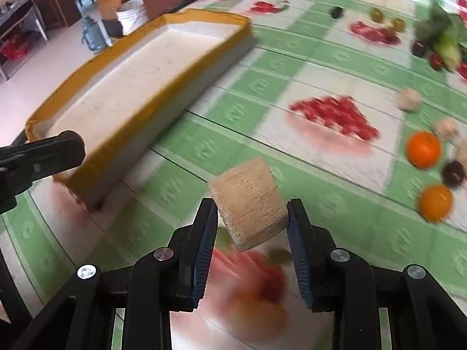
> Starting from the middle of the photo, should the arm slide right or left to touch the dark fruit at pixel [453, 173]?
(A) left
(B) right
B
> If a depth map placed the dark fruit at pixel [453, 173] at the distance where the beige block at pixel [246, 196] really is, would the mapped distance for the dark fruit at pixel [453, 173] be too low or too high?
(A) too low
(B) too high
A
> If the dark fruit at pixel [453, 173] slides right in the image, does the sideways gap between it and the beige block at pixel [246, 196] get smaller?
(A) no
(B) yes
A
